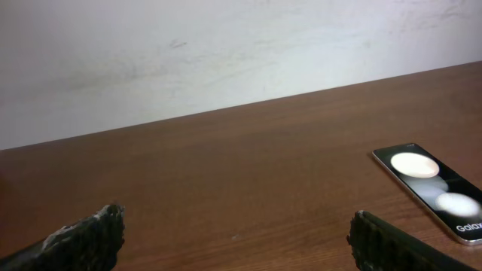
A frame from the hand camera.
Relative to the end effector, the phone at (446,193) falls on the right.
Looking down the gripper's axis, the fingertips are behind the phone at (446,193) by 165mm.
